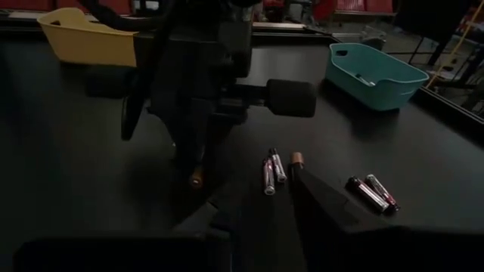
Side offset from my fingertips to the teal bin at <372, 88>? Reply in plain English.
7.2 inches to the right, roughly.

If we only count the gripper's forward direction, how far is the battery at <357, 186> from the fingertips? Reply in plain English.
The battery at <357, 186>: 4.8 inches.

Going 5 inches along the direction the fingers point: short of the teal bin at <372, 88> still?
Yes.

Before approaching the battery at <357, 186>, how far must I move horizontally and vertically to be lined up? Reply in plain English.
Needs 4.1 inches to the right and 3.1 inches down to point at the battery at <357, 186>.

